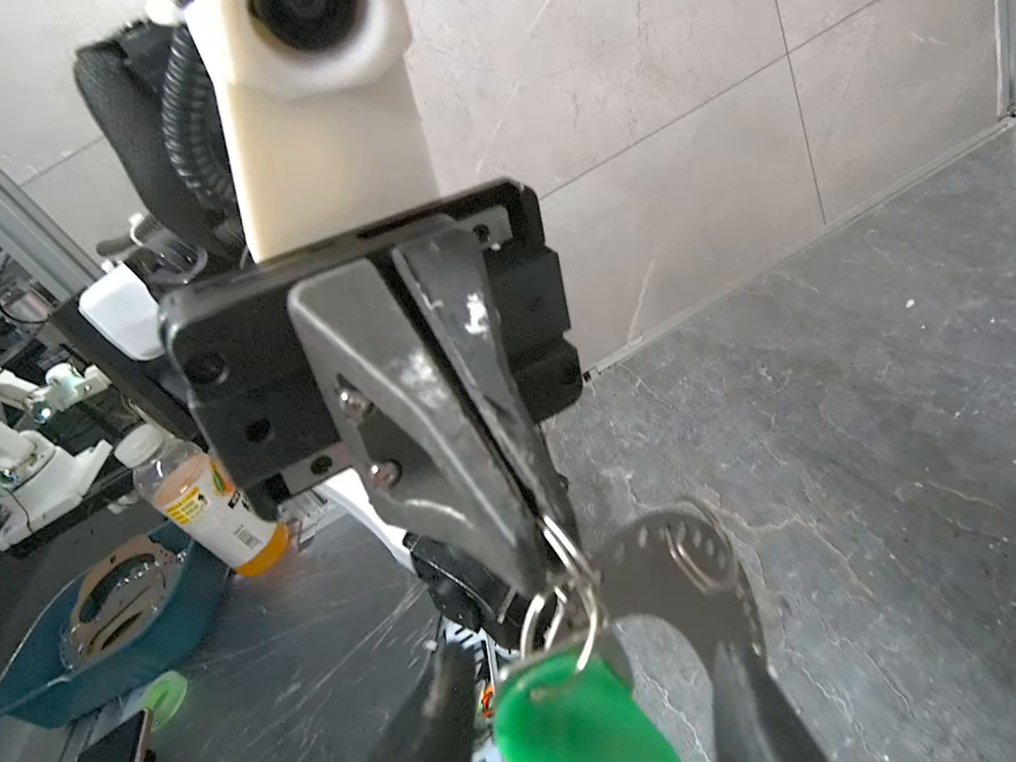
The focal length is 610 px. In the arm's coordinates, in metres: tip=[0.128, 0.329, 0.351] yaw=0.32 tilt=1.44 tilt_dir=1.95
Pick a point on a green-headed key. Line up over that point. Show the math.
Green-headed key: at (581, 738)
Where the gripper would land: (650, 750)
Gap right in the image ~ -0.009 m
Gap up in the image ~ 0.000 m
Image right, in the arm's axes = (cos(yaw), sin(yaw)) = (cos(0.32), sin(0.32)) = (0.949, 0.315)
Image up, in the arm's axes = (-sin(yaw), cos(yaw)) = (-0.315, 0.949)
Move = gap right * image right + gap up * image up = -0.009 * (0.949, 0.315) + 0.000 * (-0.315, 0.949) = (-0.009, -0.003) m
New position = tip + move = (0.128, 0.329) + (-0.009, -0.003) = (0.119, 0.326) m
Length of the move = sqrt((-0.009)**2 + (-0.003)**2) = 0.009 m
Already lined up (within 0.02 m)? 0.009 < 0.02, so yes
